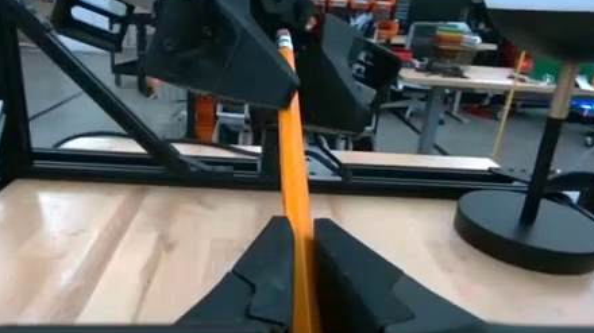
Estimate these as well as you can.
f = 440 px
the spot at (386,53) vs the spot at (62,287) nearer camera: the spot at (386,53)
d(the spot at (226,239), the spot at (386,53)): 0.283 m
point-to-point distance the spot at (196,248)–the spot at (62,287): 0.129 m
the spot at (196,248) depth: 0.441 m
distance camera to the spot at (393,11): 2.038 m
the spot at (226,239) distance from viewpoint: 0.467 m
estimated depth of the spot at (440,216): 0.566 m
